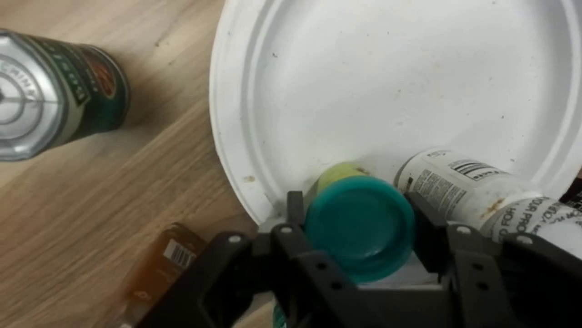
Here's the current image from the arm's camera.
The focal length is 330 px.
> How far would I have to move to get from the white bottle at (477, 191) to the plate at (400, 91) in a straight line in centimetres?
Approximately 7.6 centimetres.
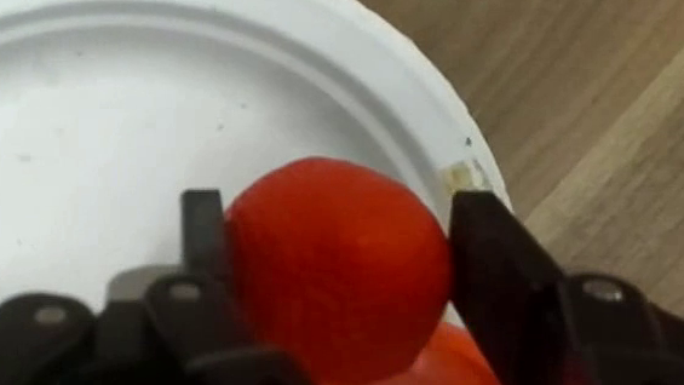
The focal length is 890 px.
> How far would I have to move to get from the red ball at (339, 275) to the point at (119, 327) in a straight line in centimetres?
Approximately 4.3 centimetres.
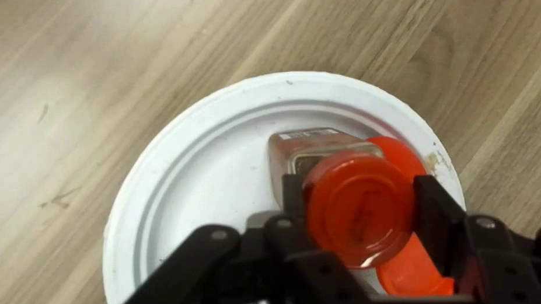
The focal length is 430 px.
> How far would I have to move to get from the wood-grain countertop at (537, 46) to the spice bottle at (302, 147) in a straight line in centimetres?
Approximately 19.7 centimetres.
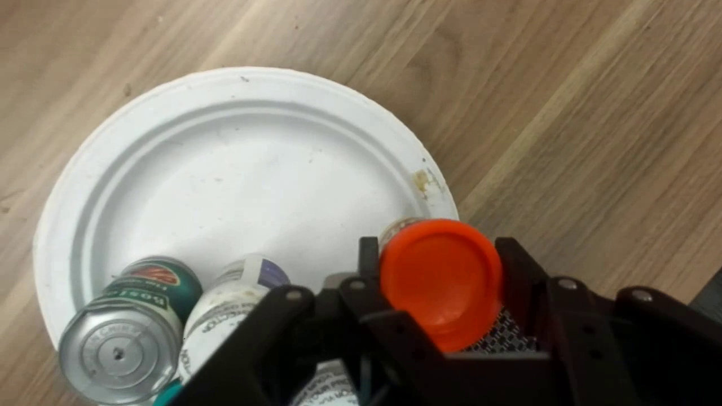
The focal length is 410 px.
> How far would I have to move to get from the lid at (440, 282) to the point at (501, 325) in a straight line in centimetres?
Approximately 8.5 centimetres.
